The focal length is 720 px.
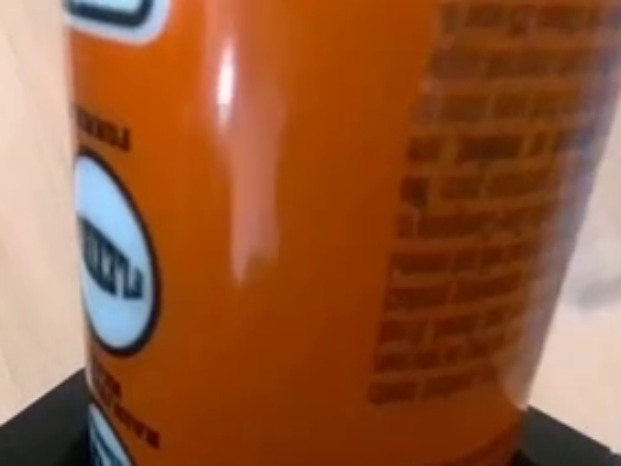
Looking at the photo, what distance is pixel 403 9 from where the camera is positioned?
0.051 metres

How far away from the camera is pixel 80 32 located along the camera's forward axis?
0.060 m

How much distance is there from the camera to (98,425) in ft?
0.231

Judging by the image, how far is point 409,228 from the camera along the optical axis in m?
0.057

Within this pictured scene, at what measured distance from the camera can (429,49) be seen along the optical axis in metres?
0.052

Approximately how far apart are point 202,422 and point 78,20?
36mm

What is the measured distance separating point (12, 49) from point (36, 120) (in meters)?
0.042

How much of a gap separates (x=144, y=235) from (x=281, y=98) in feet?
0.055

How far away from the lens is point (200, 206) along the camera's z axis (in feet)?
0.184

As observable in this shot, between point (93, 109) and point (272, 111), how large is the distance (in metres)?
0.018

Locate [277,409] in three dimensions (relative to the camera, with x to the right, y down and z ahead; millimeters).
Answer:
(-3, 15, 60)

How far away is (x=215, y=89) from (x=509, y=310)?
3.2 cm

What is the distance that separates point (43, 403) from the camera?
0.268 feet

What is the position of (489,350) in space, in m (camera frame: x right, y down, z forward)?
(0.015, 0.010, 0.065)

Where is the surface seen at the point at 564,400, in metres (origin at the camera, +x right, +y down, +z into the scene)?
(0.111, 0.075, 0.333)

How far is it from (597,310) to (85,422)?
299 mm

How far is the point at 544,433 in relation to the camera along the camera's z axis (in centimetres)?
8.2

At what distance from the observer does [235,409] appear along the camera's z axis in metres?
0.060
